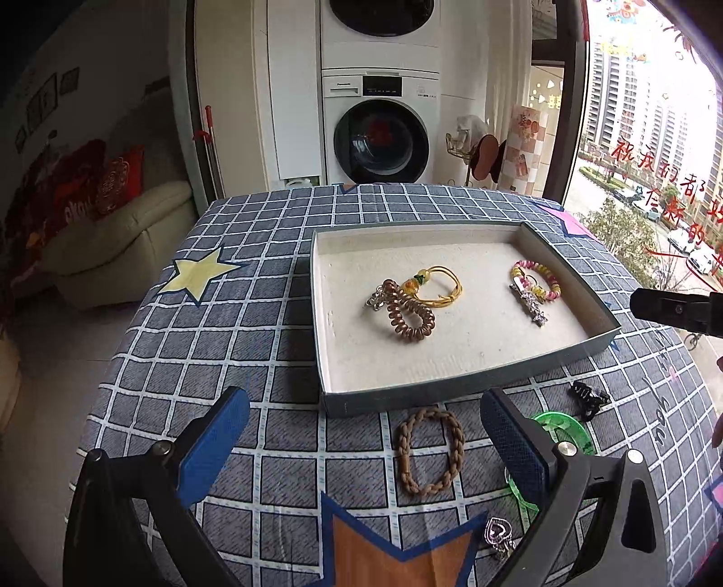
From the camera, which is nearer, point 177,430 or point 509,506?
point 509,506

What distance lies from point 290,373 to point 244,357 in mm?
46

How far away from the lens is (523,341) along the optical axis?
22.5 centimetres

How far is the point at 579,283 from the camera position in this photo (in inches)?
9.79

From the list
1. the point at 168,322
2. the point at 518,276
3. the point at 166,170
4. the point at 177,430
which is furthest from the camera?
the point at 166,170

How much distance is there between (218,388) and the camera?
197 millimetres

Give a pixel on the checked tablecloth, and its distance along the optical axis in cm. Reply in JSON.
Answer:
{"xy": [271, 316], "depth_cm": 25.6}

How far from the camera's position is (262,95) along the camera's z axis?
3.049 ft

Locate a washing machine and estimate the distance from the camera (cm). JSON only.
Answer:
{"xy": [382, 136], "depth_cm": 115.0}

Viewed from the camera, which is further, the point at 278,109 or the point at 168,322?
the point at 278,109

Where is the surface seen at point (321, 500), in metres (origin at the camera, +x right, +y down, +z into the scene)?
(-0.026, 0.118, 0.141)

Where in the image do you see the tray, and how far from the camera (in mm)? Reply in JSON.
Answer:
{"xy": [457, 393], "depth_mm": 185}

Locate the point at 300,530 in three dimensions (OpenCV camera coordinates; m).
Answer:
(-0.038, 0.133, 0.125)

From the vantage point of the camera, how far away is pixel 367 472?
15.4 cm

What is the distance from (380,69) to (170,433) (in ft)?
4.957

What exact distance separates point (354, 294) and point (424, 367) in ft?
0.339

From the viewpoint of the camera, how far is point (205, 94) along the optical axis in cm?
74.0

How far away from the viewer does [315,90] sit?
1.049 metres

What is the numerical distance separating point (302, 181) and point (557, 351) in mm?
1528

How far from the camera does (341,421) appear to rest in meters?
0.182

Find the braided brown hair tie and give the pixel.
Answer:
(429, 452)
